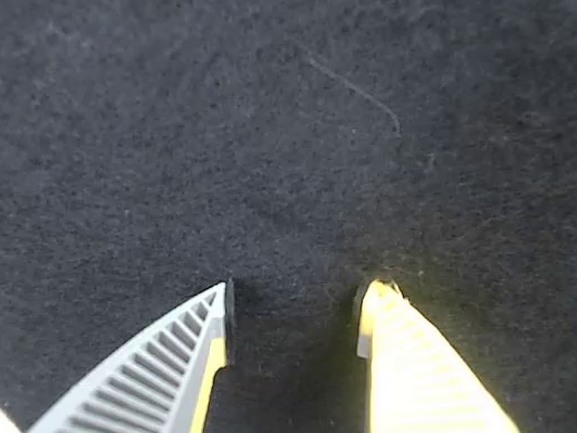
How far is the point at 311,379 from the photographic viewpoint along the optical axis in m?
0.169

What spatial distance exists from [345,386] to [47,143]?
122 millimetres

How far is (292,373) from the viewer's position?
6.61 inches

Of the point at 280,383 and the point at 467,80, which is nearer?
the point at 467,80

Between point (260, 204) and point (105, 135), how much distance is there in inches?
1.94

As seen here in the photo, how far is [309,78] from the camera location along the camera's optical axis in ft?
0.451

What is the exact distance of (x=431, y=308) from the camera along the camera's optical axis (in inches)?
6.19

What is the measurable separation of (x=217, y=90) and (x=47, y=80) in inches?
1.90

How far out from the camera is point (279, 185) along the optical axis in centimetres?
14.8

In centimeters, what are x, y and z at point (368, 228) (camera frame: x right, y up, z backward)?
(2.4, -0.3, -15.0)

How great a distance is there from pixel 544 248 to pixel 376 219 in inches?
1.93

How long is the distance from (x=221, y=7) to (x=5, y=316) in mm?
123

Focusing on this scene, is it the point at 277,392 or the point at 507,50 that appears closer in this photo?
the point at 507,50

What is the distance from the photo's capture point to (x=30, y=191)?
15.3 cm

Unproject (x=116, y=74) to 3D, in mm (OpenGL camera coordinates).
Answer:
(-48, 39, -140)

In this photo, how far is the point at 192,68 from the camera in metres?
0.138

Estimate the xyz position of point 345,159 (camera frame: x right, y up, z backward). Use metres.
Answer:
(0.016, 0.016, -0.144)

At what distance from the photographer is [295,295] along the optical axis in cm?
15.9

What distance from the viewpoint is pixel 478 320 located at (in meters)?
0.158

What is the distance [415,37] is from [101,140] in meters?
0.091
